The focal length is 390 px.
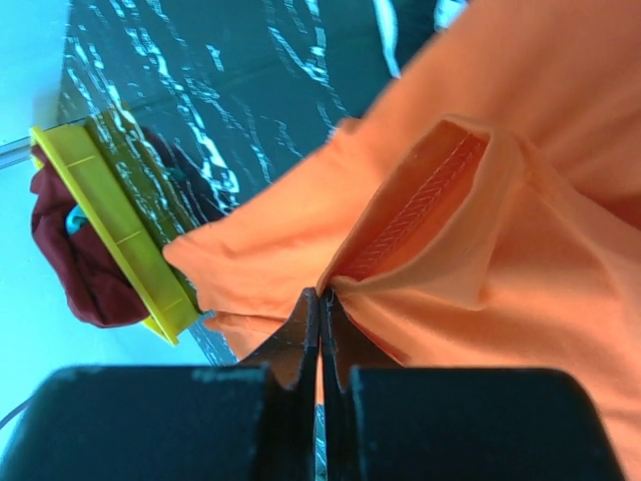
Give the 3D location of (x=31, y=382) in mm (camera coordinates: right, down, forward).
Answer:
(-540, 253, 714)

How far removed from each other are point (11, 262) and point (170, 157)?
1.761 ft

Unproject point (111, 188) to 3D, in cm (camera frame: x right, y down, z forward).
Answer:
(-31.2, -8.2, 57.1)

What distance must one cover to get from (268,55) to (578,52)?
14.8cm

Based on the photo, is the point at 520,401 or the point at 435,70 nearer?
the point at 520,401

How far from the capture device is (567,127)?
0.117 meters

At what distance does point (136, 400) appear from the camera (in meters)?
0.033

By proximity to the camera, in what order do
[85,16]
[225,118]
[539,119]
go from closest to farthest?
1. [539,119]
2. [225,118]
3. [85,16]

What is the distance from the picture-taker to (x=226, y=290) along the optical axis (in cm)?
45.1

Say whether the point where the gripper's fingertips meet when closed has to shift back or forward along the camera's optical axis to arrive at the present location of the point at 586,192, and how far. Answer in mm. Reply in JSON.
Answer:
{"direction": "back", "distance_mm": 29}

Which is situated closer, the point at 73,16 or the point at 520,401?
the point at 520,401

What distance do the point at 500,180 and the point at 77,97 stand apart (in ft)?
1.868

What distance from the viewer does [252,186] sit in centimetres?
29.3

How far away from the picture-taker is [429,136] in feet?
0.439

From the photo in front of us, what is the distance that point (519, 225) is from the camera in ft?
0.448

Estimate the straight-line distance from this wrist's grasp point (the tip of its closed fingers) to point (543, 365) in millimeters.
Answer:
93

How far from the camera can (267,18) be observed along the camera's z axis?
0.192 meters

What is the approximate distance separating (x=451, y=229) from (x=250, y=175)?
0.188 metres

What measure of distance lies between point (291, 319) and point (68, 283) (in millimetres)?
550

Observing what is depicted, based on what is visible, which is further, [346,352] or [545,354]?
[545,354]

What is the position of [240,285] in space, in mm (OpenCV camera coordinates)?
(-88, 42, 412)

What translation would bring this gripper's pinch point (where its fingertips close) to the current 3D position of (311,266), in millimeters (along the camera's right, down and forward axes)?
(-7, -4, 128)

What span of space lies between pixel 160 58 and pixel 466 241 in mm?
271

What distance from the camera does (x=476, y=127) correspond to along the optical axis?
0.410ft

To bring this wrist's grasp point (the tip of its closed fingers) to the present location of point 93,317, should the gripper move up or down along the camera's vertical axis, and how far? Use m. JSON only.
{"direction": "down", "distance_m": 0.081}

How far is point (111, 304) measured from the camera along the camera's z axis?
1.820ft

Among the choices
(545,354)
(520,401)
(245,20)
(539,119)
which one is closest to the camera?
(520,401)
